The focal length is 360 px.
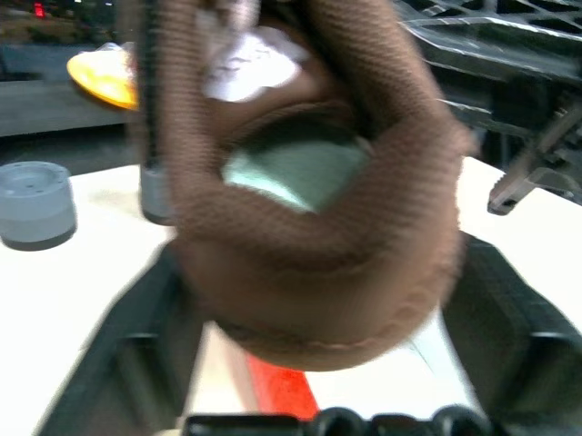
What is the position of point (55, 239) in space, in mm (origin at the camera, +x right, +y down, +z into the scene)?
(-202, 18, 305)

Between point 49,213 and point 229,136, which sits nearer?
point 229,136

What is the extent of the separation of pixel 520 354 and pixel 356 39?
2.43 inches

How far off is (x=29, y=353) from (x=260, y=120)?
0.818 feet

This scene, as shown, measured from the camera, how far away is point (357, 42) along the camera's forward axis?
0.06 m

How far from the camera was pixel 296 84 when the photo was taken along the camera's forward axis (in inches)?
2.77

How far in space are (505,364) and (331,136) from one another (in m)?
0.06

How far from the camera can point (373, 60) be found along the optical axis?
62 mm

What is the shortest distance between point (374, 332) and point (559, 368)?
3.2cm

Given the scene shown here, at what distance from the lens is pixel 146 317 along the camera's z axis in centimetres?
6.5

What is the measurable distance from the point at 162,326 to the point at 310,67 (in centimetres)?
5.6

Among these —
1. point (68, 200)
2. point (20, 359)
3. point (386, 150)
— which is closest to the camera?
point (386, 150)

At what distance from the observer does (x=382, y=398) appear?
21.9cm

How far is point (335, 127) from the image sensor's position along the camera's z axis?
0.251 ft

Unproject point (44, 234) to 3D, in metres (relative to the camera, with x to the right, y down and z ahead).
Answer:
(-0.208, 0.013, 0.298)

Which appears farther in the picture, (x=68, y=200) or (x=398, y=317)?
(x=68, y=200)

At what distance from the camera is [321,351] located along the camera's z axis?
0.06 metres

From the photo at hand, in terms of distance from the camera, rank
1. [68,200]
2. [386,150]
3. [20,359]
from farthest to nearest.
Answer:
[68,200], [20,359], [386,150]

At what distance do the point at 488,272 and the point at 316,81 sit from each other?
0.05 metres

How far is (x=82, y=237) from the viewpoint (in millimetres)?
321

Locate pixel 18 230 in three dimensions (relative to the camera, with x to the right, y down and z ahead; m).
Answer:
(-0.220, 0.009, 0.286)

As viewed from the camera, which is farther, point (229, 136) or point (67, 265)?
point (67, 265)

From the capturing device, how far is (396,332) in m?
0.06
